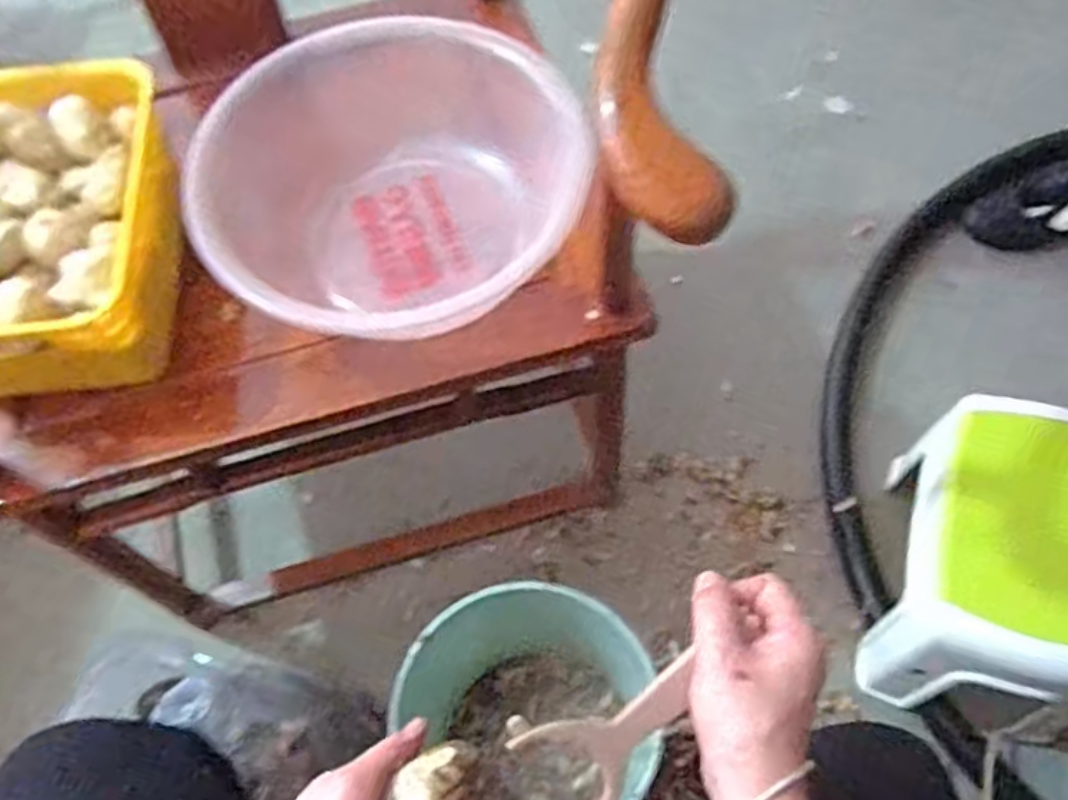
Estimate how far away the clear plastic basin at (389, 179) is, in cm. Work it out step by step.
Opposite edges: (180, 177), (593, 177)
Real size ≈ 34.1 cm
Size in pixels = 593 - 180 = 413 px
Focal length ≈ 830 px
Distance from the camera = focal length · real size / size in pixels = 830 · 34.1 / 413 = 68.5 cm
